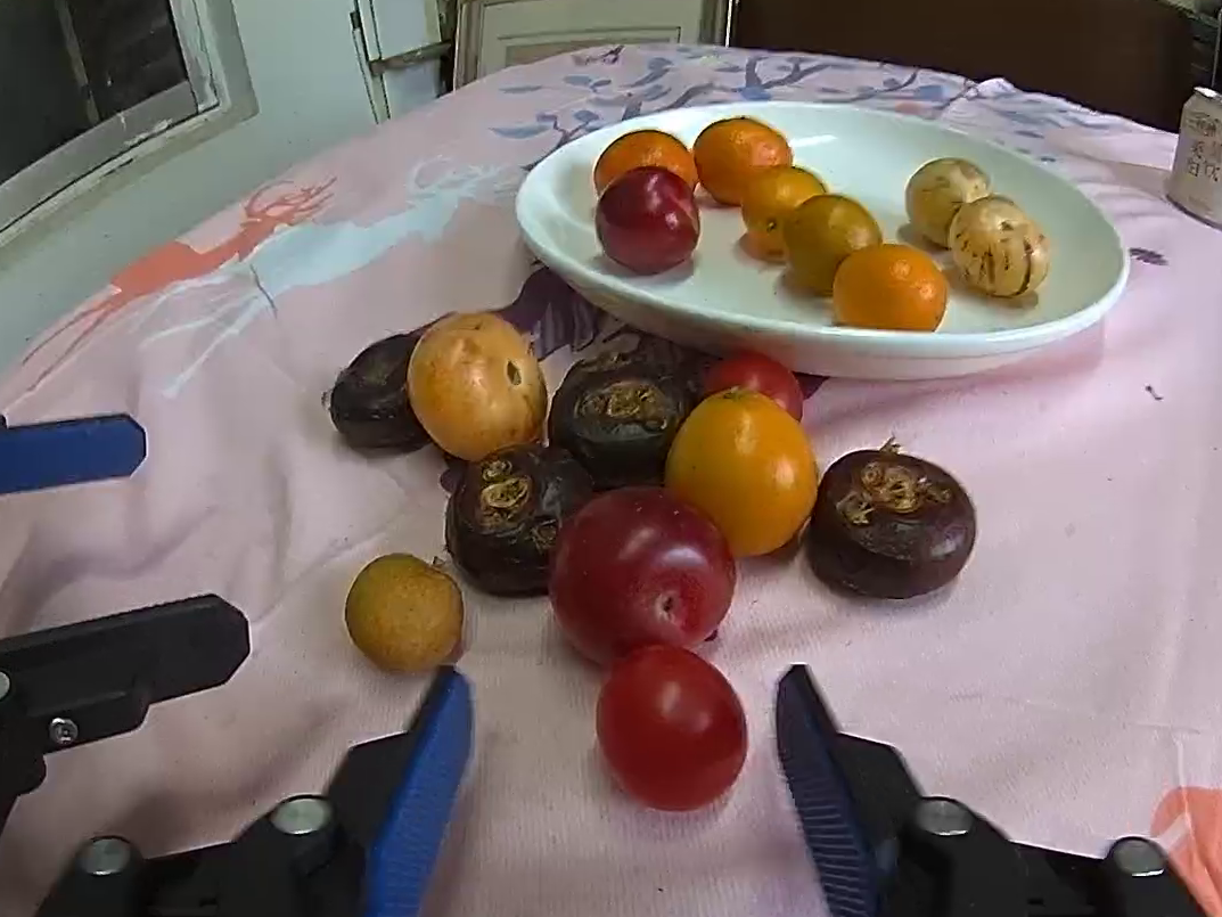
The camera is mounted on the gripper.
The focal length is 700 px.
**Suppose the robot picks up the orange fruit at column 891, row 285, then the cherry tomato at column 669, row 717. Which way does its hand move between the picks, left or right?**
Left

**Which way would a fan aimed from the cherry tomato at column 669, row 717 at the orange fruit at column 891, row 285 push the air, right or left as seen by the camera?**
Right

